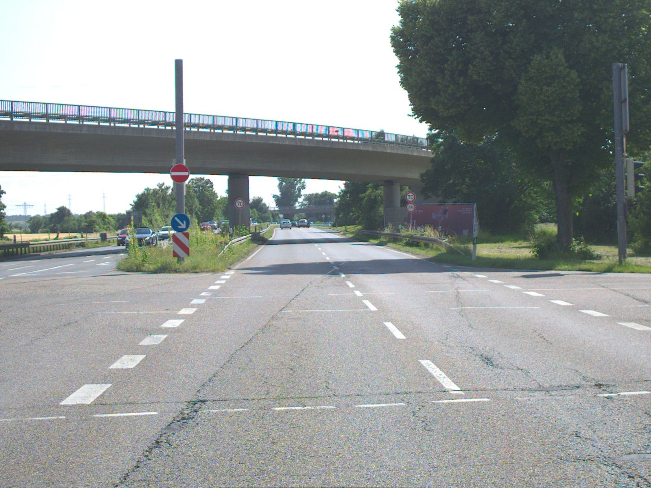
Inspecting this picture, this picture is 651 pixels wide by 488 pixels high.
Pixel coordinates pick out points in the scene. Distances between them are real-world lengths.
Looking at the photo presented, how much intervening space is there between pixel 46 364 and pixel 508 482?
7.98 metres

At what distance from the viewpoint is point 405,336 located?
61.0 ft

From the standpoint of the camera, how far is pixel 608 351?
16.2 meters

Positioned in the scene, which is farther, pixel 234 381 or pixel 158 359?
pixel 158 359

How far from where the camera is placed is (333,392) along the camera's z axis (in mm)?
12482

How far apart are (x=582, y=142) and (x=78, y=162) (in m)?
37.4

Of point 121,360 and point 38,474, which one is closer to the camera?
point 38,474

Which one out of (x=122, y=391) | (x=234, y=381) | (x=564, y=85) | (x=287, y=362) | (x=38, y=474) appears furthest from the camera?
(x=564, y=85)

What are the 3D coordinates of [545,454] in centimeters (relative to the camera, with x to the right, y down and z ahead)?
(145, 137, 918)

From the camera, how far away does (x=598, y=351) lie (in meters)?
16.3

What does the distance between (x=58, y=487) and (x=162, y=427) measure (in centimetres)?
238

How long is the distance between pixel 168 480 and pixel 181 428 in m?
2.28

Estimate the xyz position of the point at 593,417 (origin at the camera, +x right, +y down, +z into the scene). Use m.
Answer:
(2.10, 1.35, 10.93)

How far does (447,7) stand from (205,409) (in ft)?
138

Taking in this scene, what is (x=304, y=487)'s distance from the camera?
316 inches

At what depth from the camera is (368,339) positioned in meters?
18.1

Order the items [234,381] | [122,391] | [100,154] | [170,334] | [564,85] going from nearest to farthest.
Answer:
[122,391] < [234,381] < [170,334] < [564,85] < [100,154]

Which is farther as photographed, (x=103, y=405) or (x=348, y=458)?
(x=103, y=405)

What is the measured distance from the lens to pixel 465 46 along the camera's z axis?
52359 mm

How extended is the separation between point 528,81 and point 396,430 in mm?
42175

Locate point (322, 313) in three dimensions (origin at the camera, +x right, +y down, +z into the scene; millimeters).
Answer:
(-51, 1169, 23536)

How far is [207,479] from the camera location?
8287 mm

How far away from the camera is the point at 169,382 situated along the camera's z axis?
13.3 meters
